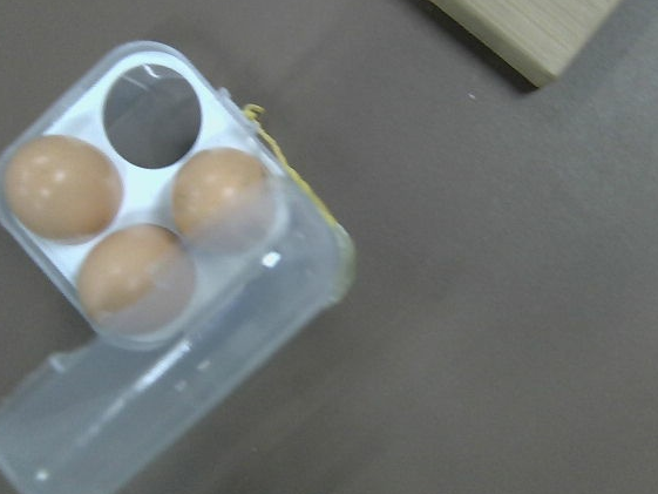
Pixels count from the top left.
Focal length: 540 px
<question>I'd like the distance from the camera to pixel (626,74).</question>
<answer>Pixel (626,74) sits about 25.6 centimeters away.</answer>
<question>I'd like the distance from the camera to pixel (331,462).</question>
<answer>Pixel (331,462) sits about 27.6 centimeters away.</answer>
<question>I'd like the distance from the camera to pixel (211,66).</question>
<answer>Pixel (211,66) sits about 26.4 centimeters away.</answer>
<question>I'd like the distance from the camera to pixel (334,101).</question>
<answer>Pixel (334,101) sits about 26.3 centimeters away.</answer>
<question>I'd like the distance from the camera to pixel (503,93).</question>
<answer>Pixel (503,93) sits about 25.9 centimeters away.</answer>
<question>I'd like the distance from the camera to pixel (577,2).</question>
<answer>Pixel (577,2) sits about 24.5 centimeters away.</answer>
